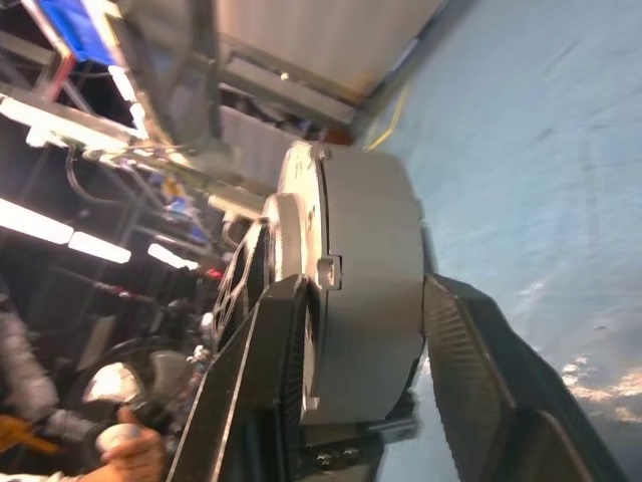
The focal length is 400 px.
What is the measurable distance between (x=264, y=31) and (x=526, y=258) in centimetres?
83.2

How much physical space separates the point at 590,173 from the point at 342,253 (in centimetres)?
20.3

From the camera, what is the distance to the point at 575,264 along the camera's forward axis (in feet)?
0.688

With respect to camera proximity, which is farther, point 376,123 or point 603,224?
point 376,123

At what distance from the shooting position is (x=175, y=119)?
0.775m

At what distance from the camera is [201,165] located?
866 mm

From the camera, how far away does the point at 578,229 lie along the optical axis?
21.7cm

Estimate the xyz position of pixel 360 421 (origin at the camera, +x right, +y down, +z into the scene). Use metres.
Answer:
(0.013, 0.052, 0.114)

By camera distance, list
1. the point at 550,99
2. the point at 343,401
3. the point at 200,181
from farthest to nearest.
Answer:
1. the point at 200,181
2. the point at 550,99
3. the point at 343,401

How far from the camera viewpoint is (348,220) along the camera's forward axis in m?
0.097

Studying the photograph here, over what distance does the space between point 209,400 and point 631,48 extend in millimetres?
295

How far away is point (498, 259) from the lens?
27.5 centimetres

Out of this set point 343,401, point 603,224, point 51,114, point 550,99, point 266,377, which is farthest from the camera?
point 51,114

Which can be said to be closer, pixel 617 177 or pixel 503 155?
pixel 617 177

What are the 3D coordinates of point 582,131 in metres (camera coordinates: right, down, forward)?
(0.165, -0.070, 0.242)

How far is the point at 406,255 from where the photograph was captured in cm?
9.6

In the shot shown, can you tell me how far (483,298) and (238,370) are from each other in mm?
51

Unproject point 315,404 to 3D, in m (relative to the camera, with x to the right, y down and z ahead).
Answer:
(0.000, 0.044, 0.107)

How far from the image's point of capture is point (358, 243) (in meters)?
0.095

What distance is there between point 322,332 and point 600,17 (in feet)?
1.016

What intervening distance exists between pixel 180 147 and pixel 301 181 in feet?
2.509

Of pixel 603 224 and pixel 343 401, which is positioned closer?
pixel 343 401

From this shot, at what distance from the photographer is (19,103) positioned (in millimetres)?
697
